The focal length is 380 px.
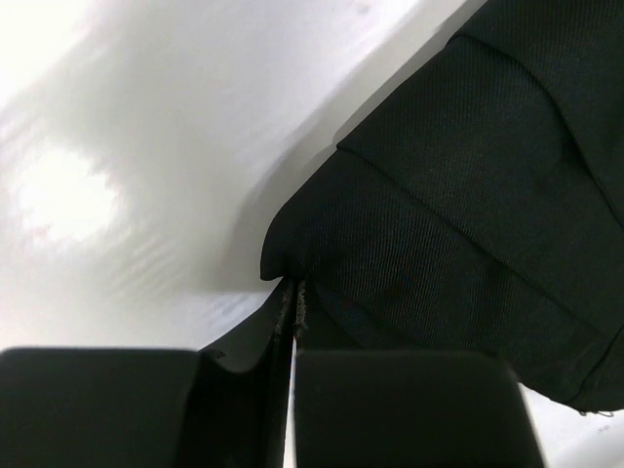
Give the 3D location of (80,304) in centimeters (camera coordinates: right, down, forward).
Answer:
(-8.1, 2.4, 13.3)

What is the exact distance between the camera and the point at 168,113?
0.382 feet

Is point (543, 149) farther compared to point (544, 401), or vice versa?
point (544, 401)

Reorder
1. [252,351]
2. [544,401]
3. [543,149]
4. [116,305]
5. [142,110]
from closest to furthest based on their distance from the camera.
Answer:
[252,351], [142,110], [116,305], [543,149], [544,401]

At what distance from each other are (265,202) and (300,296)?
38 millimetres

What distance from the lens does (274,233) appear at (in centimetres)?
13.9

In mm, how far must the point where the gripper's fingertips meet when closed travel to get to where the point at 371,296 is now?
33

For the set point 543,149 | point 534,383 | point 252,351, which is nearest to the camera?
point 252,351

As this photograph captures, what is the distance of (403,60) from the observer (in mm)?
130

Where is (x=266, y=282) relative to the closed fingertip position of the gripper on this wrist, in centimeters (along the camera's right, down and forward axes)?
(-1.2, 0.1, 0.1)

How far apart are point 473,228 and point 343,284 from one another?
0.06 meters

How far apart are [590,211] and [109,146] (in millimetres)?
204

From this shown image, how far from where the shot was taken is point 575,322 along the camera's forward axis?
0.20 metres

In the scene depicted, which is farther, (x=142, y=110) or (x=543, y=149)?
(x=543, y=149)

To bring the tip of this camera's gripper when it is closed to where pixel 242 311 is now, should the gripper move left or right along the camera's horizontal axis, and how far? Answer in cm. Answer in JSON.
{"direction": "left", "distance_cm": 2.2}

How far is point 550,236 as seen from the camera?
17.7cm

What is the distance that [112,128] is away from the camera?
4.48 inches

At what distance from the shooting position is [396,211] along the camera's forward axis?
14.7 centimetres

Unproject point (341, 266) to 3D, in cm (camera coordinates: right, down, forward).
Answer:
(1.2, 1.1, 15.0)

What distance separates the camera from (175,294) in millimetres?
142

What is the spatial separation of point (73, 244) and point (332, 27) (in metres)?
0.11

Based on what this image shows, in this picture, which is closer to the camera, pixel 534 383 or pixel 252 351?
pixel 252 351

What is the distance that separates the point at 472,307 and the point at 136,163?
0.15 metres

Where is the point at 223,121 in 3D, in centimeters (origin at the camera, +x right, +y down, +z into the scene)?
(-2.8, -3.7, 12.2)

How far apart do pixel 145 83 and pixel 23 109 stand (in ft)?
0.11

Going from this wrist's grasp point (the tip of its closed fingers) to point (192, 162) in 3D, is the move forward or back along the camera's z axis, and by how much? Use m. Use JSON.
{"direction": "back", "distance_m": 0.025}

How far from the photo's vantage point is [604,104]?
0.15 m
